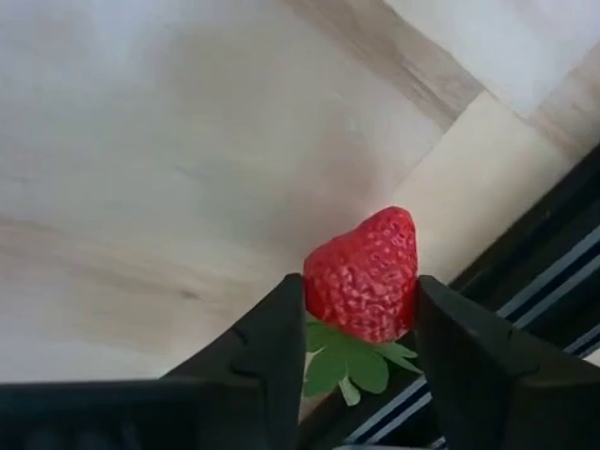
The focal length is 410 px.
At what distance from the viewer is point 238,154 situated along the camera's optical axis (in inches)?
4.05

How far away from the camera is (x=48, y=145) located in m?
0.095

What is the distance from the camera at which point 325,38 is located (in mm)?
88

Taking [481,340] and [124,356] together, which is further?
[124,356]

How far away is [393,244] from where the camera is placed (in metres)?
0.097

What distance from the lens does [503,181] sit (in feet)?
0.399

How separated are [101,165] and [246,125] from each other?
36 millimetres

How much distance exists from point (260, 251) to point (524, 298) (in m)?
0.088

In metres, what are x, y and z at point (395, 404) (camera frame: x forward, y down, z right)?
(0.160, 0.072, 0.038)

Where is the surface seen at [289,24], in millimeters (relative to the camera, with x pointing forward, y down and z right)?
(86, -42, -2)

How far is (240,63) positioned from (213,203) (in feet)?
0.124

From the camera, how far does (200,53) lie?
8.7 centimetres

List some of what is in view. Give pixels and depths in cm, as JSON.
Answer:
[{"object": "dark frame rail", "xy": [583, 238], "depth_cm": 11.5}, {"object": "toy strawberry", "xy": [364, 278], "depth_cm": 9.4}]

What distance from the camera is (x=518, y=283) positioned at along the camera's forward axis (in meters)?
0.129

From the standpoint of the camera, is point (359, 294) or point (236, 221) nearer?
point (359, 294)

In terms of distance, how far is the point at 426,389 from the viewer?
157 mm

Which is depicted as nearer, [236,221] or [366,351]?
[236,221]

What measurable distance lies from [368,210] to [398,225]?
0.022 metres
